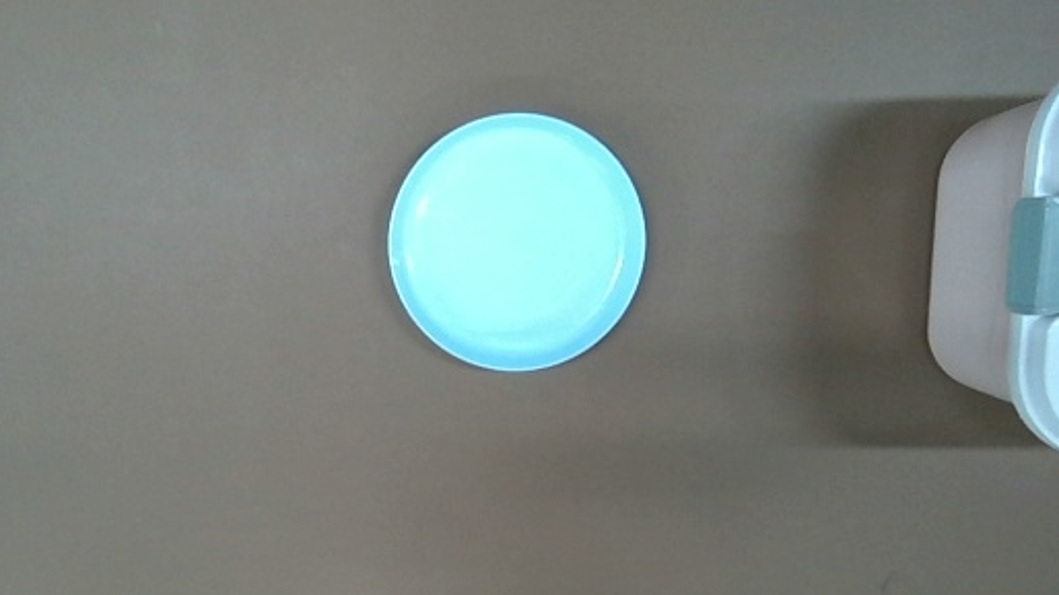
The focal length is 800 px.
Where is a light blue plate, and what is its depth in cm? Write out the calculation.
Position in the image: (518, 243)
Edges: (390, 241), (645, 241)
Span in the image = 645 - 390 = 255 px
Actual span ≈ 18.6 cm
Depth = focal length × actual span / span in the image = 800 × 18.6 / 255 = 58.4 cm
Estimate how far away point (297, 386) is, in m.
0.617
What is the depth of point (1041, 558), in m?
0.618
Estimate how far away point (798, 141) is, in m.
0.583
